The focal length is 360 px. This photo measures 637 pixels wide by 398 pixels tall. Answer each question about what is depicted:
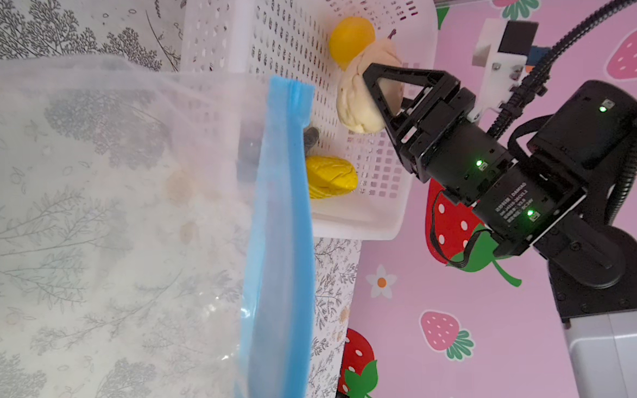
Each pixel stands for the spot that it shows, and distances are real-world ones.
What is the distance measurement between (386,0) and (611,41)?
35.6cm

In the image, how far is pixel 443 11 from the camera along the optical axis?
717 mm

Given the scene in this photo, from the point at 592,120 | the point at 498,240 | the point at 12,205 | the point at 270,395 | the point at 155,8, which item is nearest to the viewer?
the point at 270,395

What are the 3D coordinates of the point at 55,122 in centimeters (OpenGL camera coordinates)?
(-17.0, 4.5, -22.9)

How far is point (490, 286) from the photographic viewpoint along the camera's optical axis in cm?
62.0

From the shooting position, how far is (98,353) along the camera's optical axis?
0.26 meters

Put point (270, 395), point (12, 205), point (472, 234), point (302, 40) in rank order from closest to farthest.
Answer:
1. point (270, 395)
2. point (12, 205)
3. point (302, 40)
4. point (472, 234)

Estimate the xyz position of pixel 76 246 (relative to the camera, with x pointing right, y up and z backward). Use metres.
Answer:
(-0.173, -0.032, -0.243)

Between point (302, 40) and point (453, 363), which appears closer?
point (302, 40)

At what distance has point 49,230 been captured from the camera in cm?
22.8

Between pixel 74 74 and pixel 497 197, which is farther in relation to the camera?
pixel 497 197

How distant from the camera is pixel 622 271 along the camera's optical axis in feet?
0.94

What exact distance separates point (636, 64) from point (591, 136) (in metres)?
0.36

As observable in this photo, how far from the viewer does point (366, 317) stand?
71.9cm

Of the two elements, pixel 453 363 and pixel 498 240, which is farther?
pixel 453 363

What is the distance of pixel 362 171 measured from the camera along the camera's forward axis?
0.53 m

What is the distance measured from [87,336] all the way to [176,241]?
0.10 meters

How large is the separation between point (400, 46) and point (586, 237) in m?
0.32

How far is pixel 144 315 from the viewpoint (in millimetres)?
293

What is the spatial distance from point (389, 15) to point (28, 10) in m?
0.38

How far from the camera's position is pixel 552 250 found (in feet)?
1.01

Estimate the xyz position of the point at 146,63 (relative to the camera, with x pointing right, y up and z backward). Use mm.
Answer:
(-131, 93, -283)

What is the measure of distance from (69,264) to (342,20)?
1.298ft
